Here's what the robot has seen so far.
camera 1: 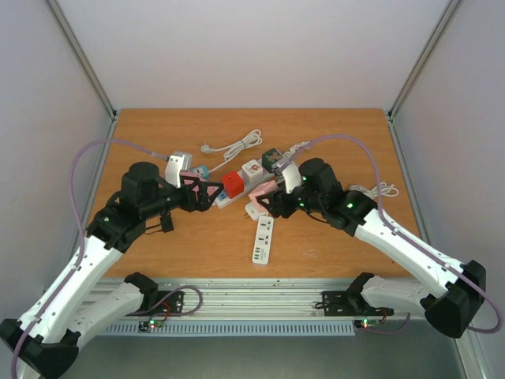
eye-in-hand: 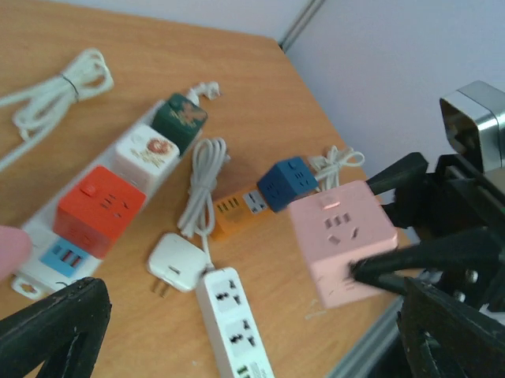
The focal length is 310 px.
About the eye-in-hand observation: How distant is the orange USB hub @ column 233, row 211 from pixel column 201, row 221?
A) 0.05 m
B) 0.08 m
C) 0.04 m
A
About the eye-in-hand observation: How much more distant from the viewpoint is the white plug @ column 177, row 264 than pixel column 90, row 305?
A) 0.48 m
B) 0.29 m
B
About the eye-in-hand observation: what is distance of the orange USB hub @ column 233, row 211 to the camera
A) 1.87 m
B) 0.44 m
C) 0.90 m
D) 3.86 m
B
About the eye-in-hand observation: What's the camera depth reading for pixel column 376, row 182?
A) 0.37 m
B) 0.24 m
B
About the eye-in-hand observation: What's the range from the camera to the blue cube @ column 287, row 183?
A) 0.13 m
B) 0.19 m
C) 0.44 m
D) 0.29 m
C
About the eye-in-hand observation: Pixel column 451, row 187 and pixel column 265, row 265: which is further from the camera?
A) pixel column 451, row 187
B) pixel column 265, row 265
B
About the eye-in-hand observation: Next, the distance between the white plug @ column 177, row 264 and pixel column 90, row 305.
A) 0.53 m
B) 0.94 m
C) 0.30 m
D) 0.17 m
C
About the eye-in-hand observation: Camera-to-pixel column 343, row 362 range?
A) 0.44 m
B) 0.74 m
A
